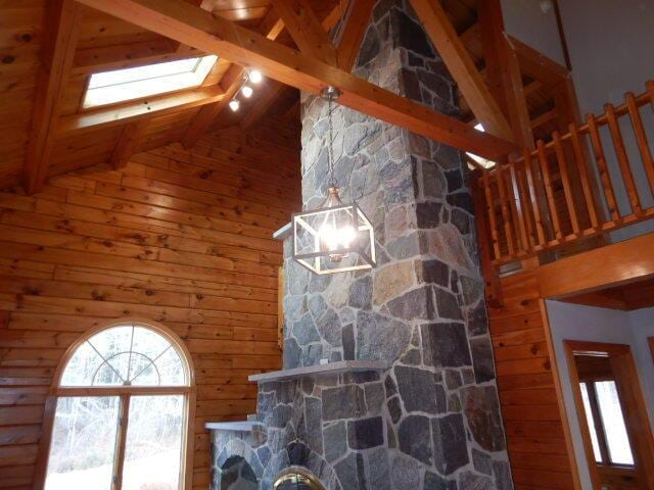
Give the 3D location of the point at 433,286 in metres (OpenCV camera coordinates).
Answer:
(0.81, 0.31, 3.42)

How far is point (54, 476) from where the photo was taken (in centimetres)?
441

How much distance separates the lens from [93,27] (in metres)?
3.02

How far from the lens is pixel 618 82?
4641 millimetres

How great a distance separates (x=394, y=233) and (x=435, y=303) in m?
0.70

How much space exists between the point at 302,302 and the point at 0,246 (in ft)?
10.2

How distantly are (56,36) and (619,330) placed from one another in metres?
4.92

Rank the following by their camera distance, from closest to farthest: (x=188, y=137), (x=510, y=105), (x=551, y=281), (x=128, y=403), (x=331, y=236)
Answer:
(x=331, y=236) → (x=551, y=281) → (x=510, y=105) → (x=128, y=403) → (x=188, y=137)

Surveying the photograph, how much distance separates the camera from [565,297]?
3467 millimetres

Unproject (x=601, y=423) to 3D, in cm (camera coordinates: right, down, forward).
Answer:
(379, 246, 625)

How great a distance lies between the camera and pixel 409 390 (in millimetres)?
3285

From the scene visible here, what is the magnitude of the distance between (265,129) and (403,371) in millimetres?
4782

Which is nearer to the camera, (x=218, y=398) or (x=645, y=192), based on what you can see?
(x=645, y=192)

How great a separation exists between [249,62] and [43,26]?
1.34 meters

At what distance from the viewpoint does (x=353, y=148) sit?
4.47m

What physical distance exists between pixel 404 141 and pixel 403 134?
0.07 metres

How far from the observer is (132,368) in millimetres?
5078

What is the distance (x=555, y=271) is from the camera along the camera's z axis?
11.0 ft

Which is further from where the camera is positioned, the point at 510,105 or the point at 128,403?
the point at 128,403

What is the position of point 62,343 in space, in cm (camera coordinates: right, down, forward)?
(-272, 101, 465)

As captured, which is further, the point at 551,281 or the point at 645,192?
the point at 645,192

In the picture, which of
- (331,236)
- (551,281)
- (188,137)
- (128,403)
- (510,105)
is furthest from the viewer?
(188,137)

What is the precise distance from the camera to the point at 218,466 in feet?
16.5
